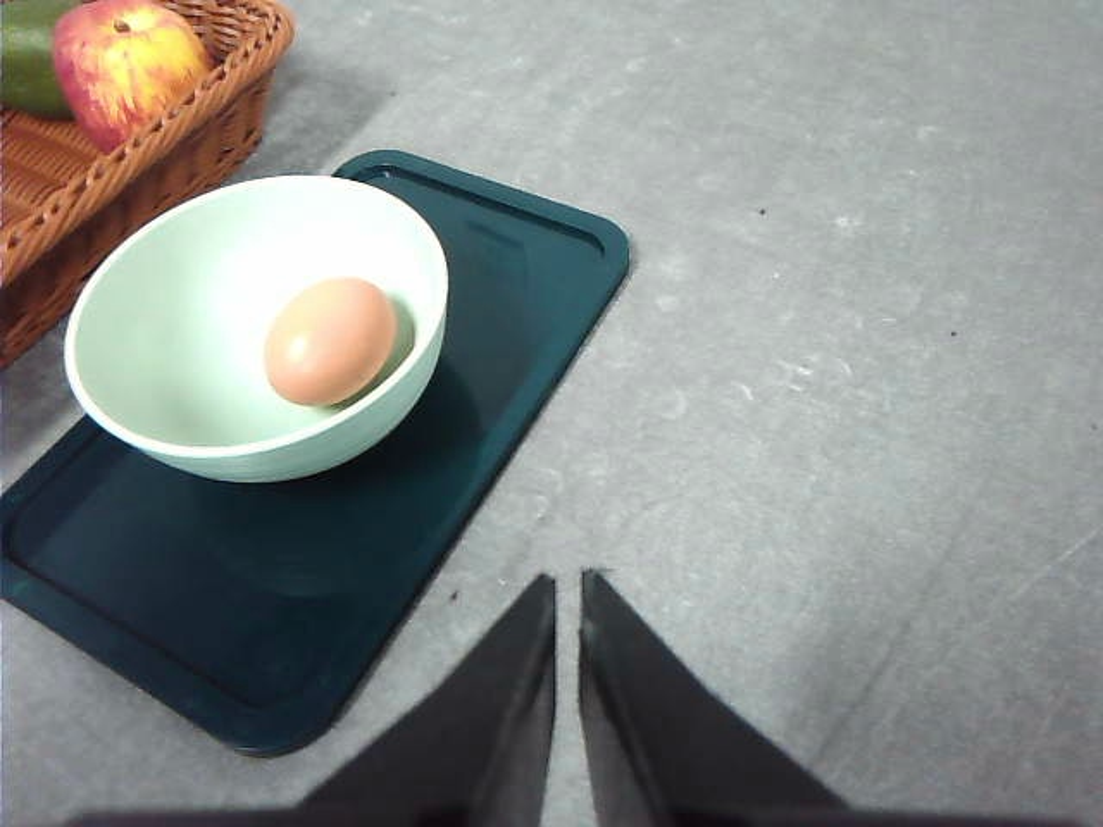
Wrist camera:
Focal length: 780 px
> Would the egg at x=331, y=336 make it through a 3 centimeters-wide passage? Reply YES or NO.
NO
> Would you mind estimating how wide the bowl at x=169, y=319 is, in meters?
0.128 meters
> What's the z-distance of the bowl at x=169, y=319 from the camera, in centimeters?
30.5 centimeters
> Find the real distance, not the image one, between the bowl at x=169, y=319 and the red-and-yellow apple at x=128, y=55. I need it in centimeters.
13.8 centimeters
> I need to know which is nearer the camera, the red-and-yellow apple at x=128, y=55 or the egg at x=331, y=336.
The egg
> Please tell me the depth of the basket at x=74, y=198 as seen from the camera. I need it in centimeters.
31.2 centimeters
